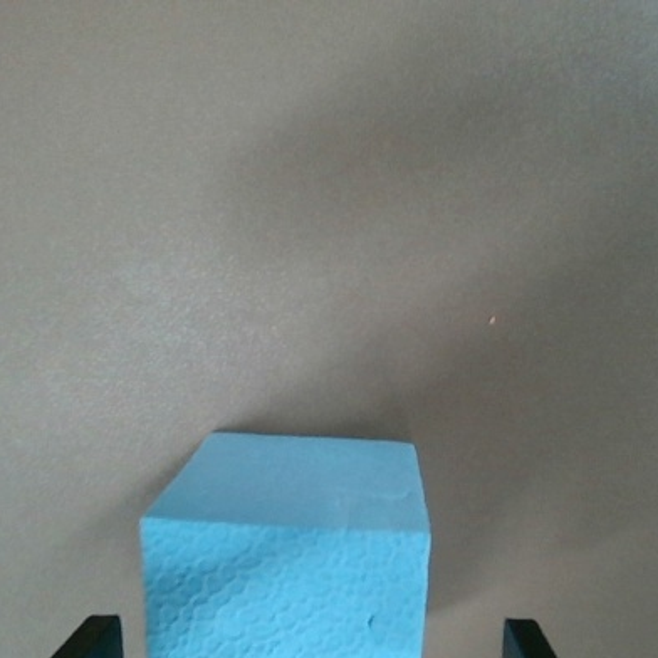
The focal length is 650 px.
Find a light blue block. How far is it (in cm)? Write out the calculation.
Location: (286, 544)
Edges: (147, 592), (423, 609)
Apparent size = sqrt((423 - 147)^2 + (609 - 592)^2) = 277 px
Actual size ≈ 5.7 cm
Depth = focal length * actual size / apparent size = 650 * 5.7 / 277 = 13.4 cm
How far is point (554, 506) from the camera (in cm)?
19.2
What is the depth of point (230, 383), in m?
0.185
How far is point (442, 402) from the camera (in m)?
0.185
